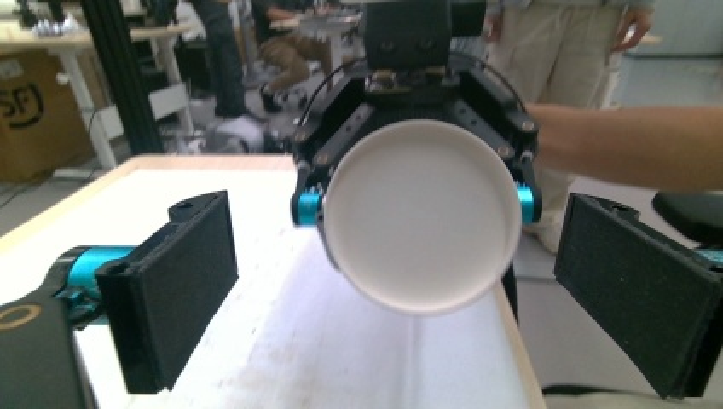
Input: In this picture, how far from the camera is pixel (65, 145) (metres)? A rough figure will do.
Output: roughly 2.15 m
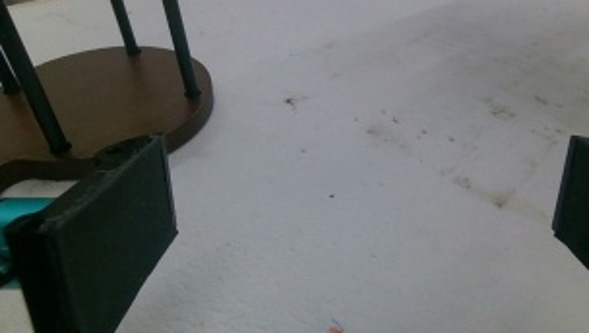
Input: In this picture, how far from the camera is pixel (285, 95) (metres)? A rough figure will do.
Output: roughly 0.24 m
